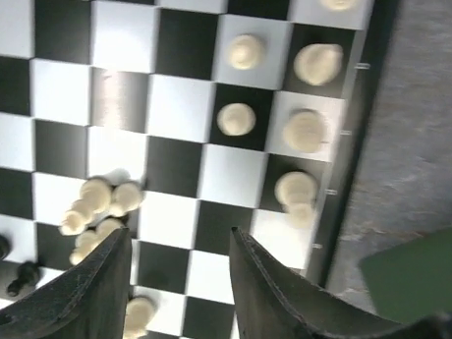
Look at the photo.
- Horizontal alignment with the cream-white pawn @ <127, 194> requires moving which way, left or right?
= left
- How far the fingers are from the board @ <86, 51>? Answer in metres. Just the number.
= 0.119
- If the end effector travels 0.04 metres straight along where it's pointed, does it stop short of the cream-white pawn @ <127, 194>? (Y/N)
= Y
